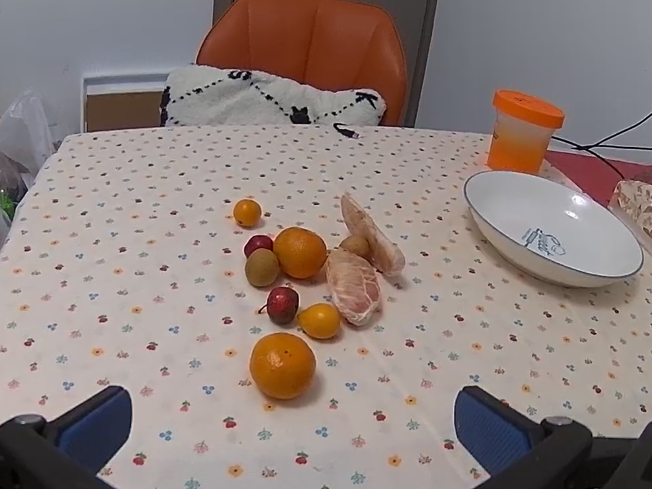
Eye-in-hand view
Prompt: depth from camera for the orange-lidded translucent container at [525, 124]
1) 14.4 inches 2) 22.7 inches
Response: 2)

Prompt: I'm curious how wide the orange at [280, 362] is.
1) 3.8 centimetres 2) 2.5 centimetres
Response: 1)

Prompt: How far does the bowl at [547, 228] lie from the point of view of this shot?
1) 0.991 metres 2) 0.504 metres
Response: 2)

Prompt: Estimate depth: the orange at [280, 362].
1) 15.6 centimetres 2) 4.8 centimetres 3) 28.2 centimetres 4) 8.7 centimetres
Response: 3)

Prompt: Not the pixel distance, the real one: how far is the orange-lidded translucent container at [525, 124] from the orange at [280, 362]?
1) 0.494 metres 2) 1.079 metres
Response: 1)

